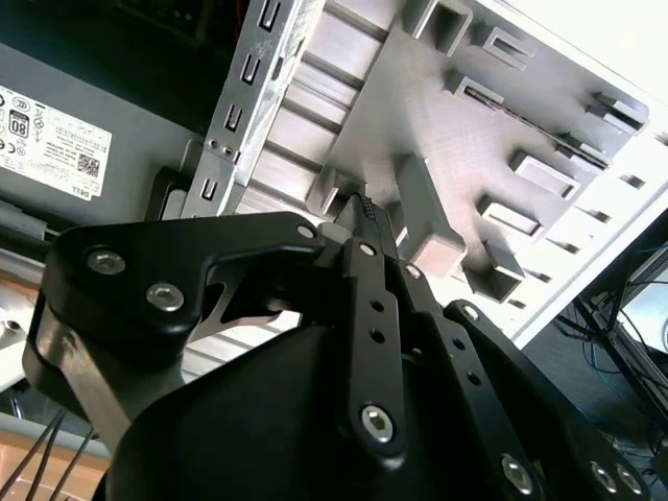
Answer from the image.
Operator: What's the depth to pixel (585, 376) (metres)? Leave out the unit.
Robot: 1.653
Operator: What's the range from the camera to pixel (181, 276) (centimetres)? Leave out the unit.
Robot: 8.2
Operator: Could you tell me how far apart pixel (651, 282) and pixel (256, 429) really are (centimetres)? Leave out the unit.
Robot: 154.3
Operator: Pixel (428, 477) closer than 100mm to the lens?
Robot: Yes.
